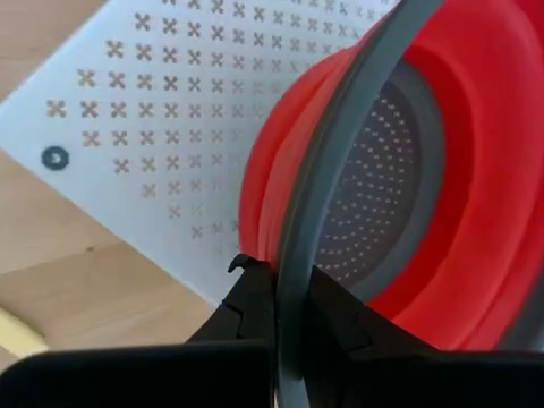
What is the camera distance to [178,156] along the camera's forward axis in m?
0.162

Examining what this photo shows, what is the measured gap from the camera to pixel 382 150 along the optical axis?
0.170m

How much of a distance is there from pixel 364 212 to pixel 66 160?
0.129 meters

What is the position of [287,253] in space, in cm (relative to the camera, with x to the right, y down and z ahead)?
(0.3, 1.1, 8.3)

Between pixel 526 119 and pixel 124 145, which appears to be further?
pixel 526 119

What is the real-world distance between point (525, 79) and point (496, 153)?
34 millimetres

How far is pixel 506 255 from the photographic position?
0.619 feet

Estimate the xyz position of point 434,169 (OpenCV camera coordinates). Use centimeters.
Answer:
(8.2, -1.7, 19.1)

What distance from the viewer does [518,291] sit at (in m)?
0.188

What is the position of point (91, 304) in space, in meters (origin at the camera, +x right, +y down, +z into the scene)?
(-0.145, 0.080, 0.282)

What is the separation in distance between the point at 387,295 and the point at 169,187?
0.389ft

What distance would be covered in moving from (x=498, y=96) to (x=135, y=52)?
0.520ft

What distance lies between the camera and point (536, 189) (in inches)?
7.26

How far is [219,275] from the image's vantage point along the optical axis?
187 mm

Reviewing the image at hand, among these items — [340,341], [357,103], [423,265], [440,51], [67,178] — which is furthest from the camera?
[423,265]

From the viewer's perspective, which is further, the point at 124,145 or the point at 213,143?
the point at 213,143

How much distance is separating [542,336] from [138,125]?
212 millimetres

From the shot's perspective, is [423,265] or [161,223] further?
[423,265]

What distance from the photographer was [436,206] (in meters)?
0.197

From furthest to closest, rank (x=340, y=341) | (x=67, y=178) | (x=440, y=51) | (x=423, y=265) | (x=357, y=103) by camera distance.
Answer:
(x=423, y=265) → (x=440, y=51) → (x=67, y=178) → (x=357, y=103) → (x=340, y=341)

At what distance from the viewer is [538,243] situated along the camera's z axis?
189 millimetres

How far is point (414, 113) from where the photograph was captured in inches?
6.88

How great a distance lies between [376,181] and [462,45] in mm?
65
